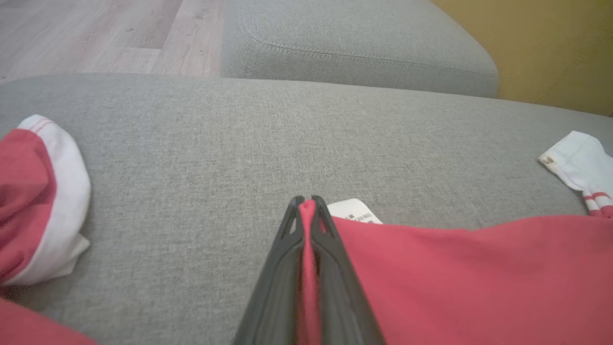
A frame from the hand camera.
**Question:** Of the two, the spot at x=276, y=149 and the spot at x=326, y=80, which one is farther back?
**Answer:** the spot at x=326, y=80

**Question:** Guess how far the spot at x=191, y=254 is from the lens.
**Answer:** 11.2 centimetres

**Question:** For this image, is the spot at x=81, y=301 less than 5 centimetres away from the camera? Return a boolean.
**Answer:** false

